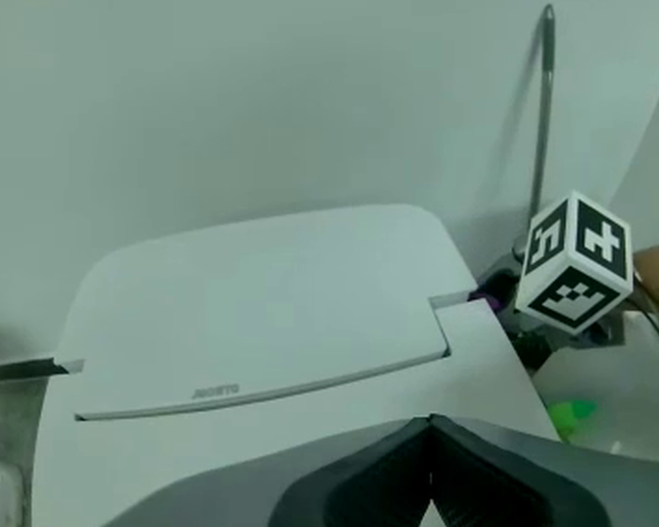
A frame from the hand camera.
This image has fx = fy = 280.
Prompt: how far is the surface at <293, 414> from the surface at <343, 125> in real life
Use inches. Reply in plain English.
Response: Straight-line distance, the surface at <343, 125> to the surface at <293, 414>: 16.4 inches.

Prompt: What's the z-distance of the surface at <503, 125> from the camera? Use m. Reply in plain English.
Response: Looking through the camera, the surface at <503, 125> is about 0.435 metres away.

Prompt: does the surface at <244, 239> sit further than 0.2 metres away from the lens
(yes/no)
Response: yes

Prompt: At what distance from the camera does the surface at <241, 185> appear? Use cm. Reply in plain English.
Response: The surface at <241, 185> lies at roughly 50.0 centimetres from the camera.

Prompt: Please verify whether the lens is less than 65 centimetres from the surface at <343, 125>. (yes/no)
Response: yes

